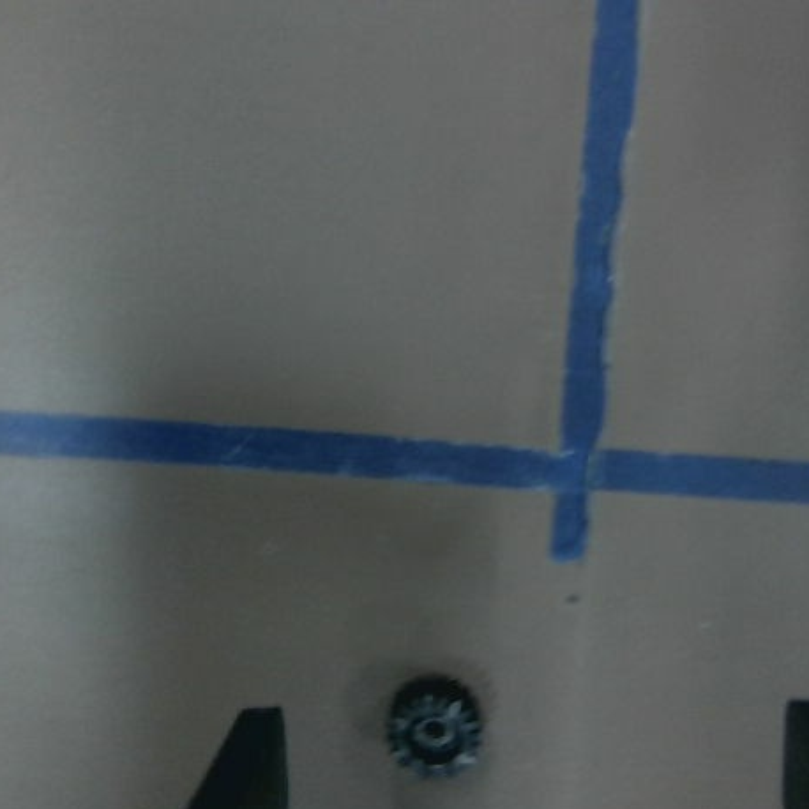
[request] is the small dark bearing gear at pixel 435,714 over 2 inches wide
Answer yes or no.
[reply] No
